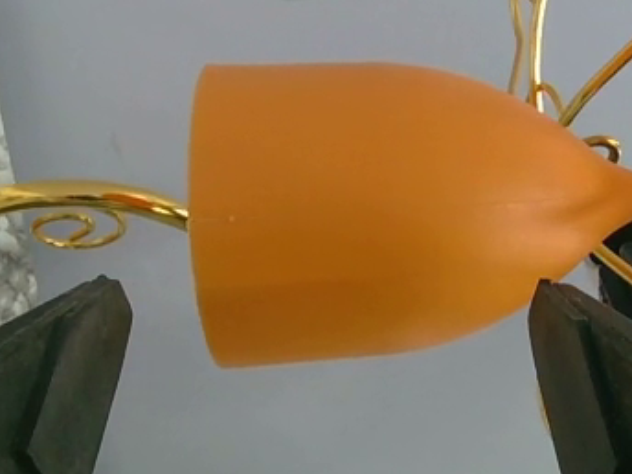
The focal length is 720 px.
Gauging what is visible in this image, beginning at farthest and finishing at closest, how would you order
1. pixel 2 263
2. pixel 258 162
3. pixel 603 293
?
1. pixel 2 263
2. pixel 603 293
3. pixel 258 162

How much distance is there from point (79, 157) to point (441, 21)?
315mm

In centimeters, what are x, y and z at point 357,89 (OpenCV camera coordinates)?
(1.0, -3.7, 17.8)

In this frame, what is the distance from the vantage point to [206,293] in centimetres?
16.2

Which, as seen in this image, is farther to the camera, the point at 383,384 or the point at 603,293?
the point at 383,384

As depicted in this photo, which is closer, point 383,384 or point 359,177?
point 359,177

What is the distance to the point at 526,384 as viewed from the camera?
0.636 meters

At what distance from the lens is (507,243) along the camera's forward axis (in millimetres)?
167

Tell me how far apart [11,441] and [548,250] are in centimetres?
12.3

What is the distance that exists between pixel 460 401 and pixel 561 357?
0.529 m

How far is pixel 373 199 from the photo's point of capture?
6.34 inches

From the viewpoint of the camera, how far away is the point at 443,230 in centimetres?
16.2

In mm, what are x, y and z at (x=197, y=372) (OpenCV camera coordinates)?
(-102, 117, 638)

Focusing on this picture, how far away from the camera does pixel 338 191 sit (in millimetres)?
161

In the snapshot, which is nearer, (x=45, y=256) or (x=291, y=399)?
(x=45, y=256)

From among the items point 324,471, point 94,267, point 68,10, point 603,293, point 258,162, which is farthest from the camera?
point 324,471

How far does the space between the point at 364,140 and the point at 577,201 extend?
5.6 cm

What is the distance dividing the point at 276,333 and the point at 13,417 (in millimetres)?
72

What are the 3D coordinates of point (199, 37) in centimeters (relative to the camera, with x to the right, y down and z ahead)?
(-9.4, -16.1, 58.1)

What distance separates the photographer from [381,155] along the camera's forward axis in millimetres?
164

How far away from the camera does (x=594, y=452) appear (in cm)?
11.4

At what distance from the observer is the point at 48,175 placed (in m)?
0.597

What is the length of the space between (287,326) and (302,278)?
0.55 inches
